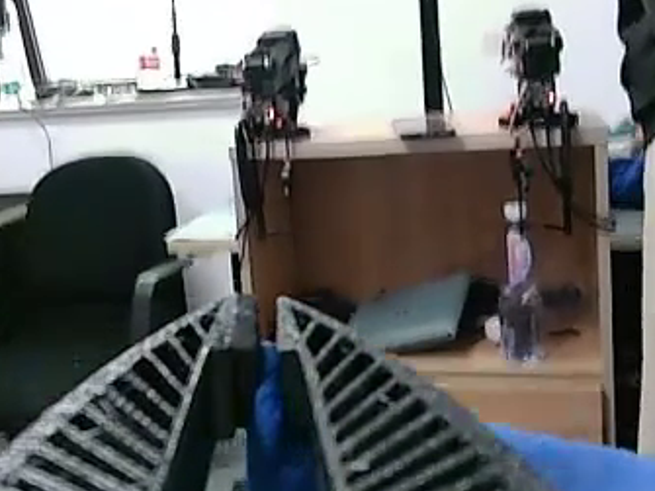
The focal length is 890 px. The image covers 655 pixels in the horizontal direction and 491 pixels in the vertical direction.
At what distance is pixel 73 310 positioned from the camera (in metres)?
2.325

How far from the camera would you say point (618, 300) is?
1438 millimetres

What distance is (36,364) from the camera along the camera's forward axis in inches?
77.81

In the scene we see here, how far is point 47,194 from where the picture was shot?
2292mm

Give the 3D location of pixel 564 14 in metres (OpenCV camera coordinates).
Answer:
(0.587, -0.572, 2.185)

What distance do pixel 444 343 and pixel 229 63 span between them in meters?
1.281

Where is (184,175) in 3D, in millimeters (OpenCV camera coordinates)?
(-396, -194, 2448)

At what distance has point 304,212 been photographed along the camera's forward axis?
1.738 meters

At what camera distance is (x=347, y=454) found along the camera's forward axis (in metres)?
0.096

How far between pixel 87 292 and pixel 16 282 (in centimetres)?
27.7

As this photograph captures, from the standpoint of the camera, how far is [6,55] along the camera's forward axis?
8.509 feet

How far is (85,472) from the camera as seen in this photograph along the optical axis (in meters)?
0.093

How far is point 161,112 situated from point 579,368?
1441 millimetres

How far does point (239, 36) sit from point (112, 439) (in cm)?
245.3

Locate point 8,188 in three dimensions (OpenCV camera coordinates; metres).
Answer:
(-0.934, -0.165, 2.582)

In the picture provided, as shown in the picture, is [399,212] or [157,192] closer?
[399,212]

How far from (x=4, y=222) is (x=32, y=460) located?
2349 millimetres

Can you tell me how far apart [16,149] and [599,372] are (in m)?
1.826

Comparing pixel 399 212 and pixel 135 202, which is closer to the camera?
pixel 399 212

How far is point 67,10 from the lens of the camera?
255.6 centimetres
